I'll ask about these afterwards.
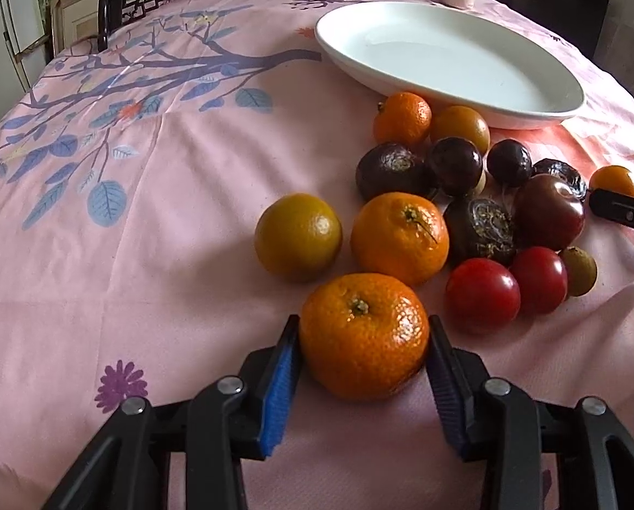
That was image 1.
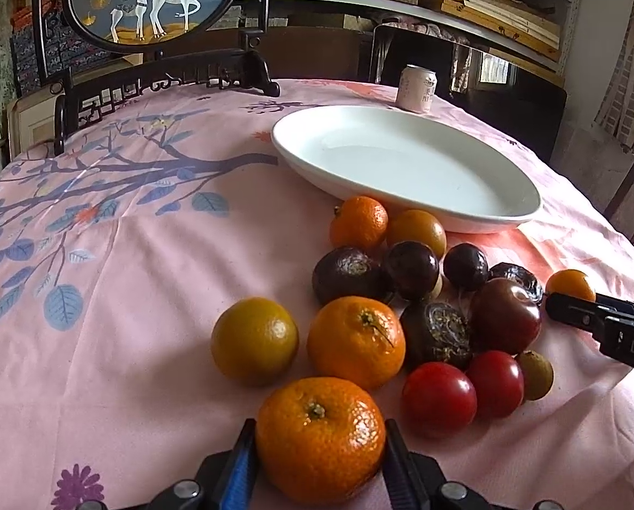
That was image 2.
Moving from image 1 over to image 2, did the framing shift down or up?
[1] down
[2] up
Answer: 2
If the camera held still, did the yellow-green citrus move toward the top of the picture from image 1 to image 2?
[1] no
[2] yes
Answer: 1
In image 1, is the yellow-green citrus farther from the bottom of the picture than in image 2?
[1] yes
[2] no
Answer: 1
